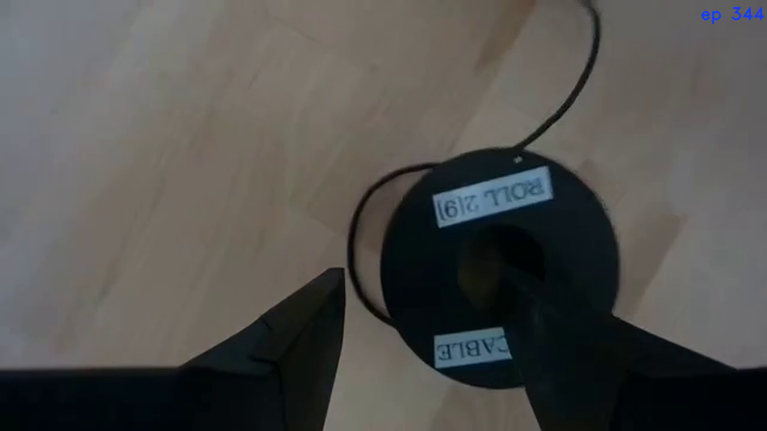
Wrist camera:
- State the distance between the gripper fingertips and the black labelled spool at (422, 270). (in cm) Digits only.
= 0.6
